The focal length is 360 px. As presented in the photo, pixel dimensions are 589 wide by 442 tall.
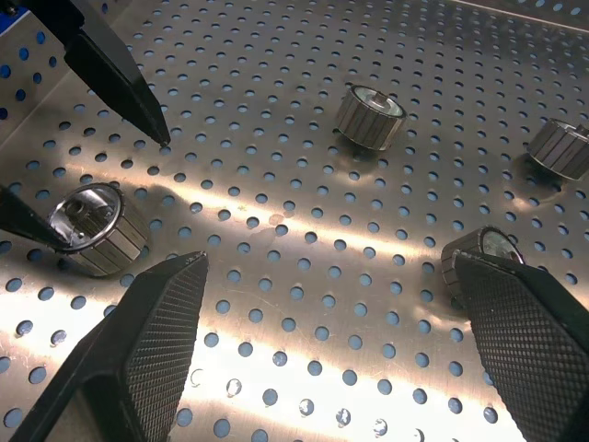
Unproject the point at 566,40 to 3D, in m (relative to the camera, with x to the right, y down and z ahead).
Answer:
(0.280, -0.184, 0.364)

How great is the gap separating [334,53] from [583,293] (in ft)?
0.81

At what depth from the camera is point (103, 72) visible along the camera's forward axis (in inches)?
6.31

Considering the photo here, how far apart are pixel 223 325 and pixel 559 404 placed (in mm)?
142

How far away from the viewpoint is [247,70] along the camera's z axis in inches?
10.85

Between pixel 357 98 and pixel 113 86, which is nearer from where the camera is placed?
pixel 113 86

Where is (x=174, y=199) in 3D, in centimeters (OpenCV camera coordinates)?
(-6.6, -1.3, 20.9)

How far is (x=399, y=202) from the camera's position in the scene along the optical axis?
0.23 metres

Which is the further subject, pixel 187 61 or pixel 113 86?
pixel 187 61

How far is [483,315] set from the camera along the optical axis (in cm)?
8.9

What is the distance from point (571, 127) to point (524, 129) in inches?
1.91

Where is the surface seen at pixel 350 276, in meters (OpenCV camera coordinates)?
(0.033, 0.030, 0.199)

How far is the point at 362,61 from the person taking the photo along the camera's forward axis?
29.9cm

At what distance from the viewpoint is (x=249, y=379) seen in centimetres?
16.8

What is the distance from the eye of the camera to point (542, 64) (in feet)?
1.09

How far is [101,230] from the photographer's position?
6.56 inches

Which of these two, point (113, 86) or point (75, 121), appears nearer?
point (113, 86)

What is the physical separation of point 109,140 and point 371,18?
0.26 meters

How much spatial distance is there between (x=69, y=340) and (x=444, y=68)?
1.089 ft

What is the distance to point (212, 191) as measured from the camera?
215 mm

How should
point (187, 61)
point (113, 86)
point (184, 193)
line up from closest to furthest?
point (113, 86), point (184, 193), point (187, 61)

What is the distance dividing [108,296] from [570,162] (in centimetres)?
29.3

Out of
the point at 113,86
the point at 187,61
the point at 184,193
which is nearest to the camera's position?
the point at 113,86
